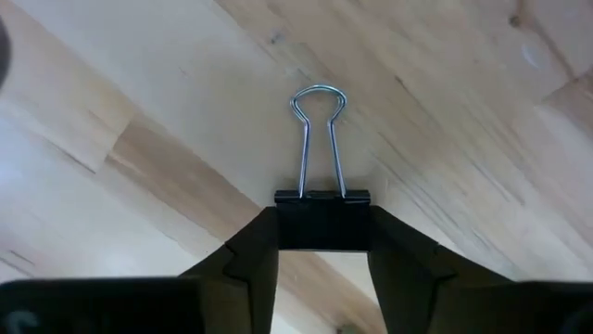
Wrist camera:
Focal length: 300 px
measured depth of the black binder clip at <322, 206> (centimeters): 10.3
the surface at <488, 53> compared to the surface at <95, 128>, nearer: surface at <488, 53>
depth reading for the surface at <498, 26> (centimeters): 7.7
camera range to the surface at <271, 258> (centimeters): 8.3
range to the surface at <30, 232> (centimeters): 14.0
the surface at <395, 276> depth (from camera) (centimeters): 7.9
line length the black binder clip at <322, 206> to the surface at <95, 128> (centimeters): 8.7
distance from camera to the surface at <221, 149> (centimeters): 10.6
